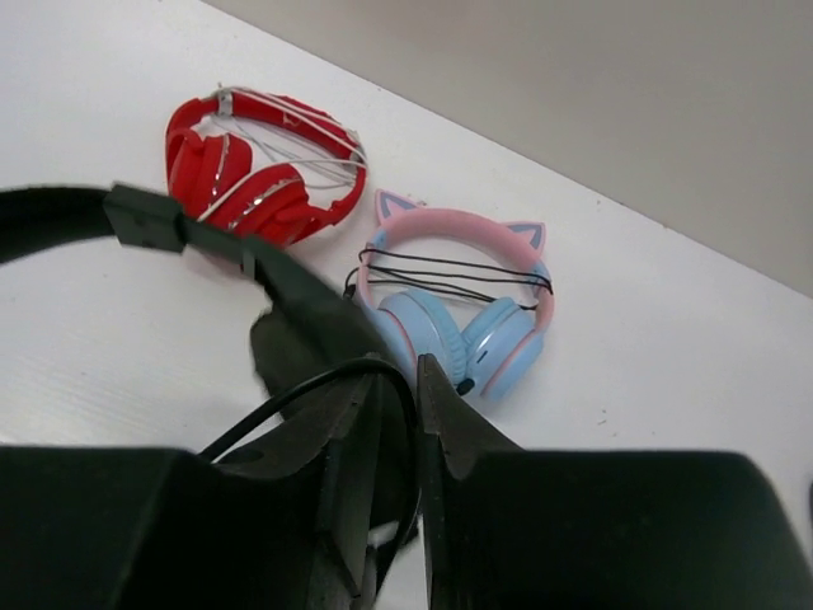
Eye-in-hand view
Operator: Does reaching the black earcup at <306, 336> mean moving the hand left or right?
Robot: left
